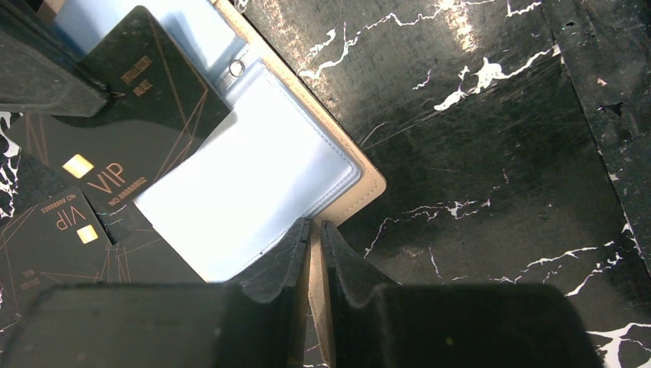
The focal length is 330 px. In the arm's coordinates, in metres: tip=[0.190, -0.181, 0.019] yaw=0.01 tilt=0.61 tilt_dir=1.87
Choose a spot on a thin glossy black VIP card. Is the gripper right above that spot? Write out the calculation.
Thin glossy black VIP card: at (111, 151)
Where the gripper would land: (315, 224)
Offset right in the picture ≈ -0.089 m
Offset up in the picture ≈ 0.033 m
Picture right, in the arm's axes = (cos(yaw), sin(yaw)) = (cos(0.01), sin(0.01)) = (1.000, 0.010)
Picture up, in the arm's axes = (-sin(yaw), cos(yaw)) = (-0.010, 1.000)
Move = offset right · picture right + offset up · picture up = -0.089 · (1.000, 0.010) + 0.033 · (-0.010, 1.000) = (-0.089, 0.032) m
Goal = tip + move = (0.190, -0.181) + (-0.089, 0.032) = (0.101, -0.149) m
Length of the move = √((-0.089)² + 0.032²) = 0.095 m
Lined up (within 0.02 m)? 0.095 ≥ 0.02, so no
